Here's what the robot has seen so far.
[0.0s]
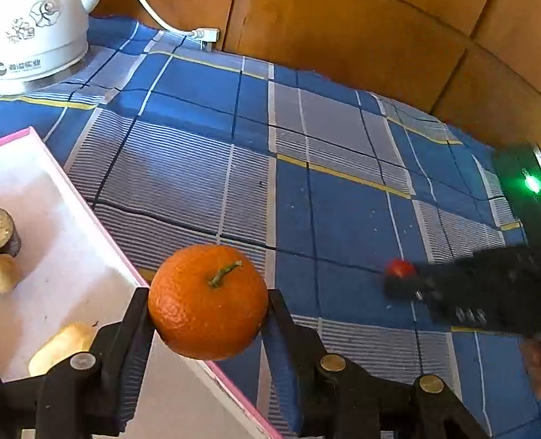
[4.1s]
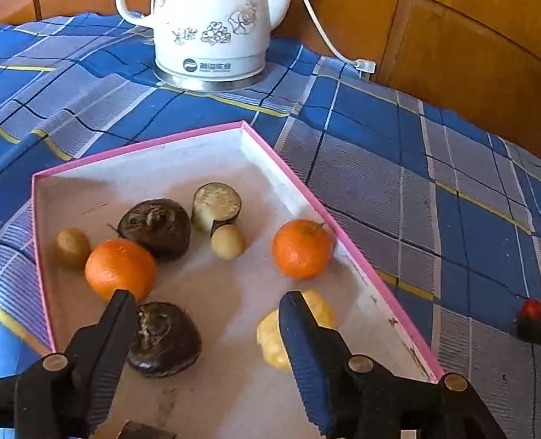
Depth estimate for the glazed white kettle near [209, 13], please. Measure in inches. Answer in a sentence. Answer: It's 12.5 in away.
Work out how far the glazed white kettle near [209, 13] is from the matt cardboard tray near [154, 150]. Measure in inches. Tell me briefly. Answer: Approximately 7.2 in.
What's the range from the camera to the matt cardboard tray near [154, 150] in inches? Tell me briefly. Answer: Close to 10.3 in.
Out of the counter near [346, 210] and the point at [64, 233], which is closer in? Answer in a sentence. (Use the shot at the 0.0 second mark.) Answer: Pretty sure it's the point at [64, 233].
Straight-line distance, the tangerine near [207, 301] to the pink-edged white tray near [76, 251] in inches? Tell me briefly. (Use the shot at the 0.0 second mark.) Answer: Close to 5.7 in.
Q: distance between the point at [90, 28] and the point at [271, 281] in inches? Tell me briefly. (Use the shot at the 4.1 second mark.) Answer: Somewhere around 23.9 in.
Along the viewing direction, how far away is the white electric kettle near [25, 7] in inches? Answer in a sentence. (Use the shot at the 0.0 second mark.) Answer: The camera is 8.4 in from the white electric kettle near [25, 7].
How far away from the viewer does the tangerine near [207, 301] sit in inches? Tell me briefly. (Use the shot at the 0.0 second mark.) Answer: 3.8 in from the camera.
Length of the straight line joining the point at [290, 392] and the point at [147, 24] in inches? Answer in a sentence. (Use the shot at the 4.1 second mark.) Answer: It's about 16.7 in.
